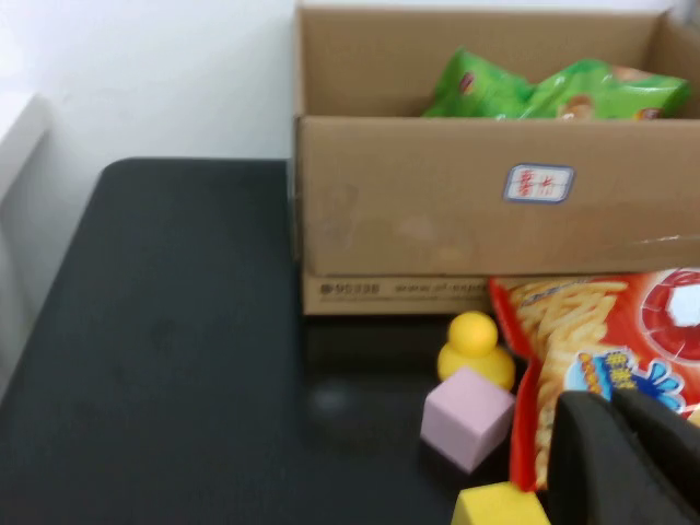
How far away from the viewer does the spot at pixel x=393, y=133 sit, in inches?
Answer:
14.4 inches
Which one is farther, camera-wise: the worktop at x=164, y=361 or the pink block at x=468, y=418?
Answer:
the worktop
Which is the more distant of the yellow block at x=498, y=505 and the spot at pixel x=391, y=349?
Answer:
the spot at pixel x=391, y=349
